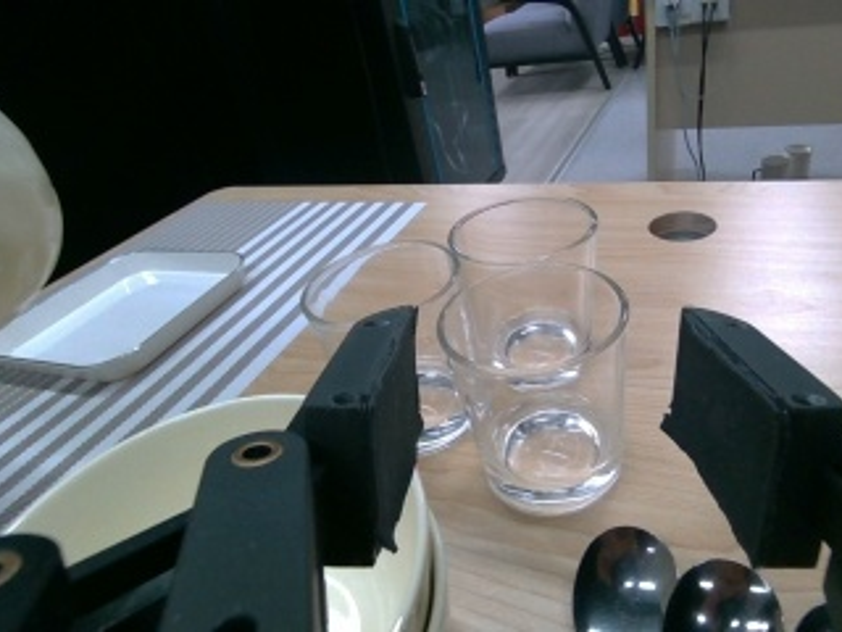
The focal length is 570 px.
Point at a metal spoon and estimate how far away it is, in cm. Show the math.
Position in the image: (627, 567)
Edge pixels: (577, 579), (674, 579)
Span in pixels = 674 - 577 = 97 px
True span: about 3.3 cm
Depth = focal length * true span / span in pixels = 570 * 3.3 / 97 = 19.4 cm
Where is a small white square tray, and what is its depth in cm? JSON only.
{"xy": [101, 327], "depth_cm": 44.2}
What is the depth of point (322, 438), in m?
0.073
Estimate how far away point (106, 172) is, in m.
1.124
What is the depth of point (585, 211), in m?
0.285
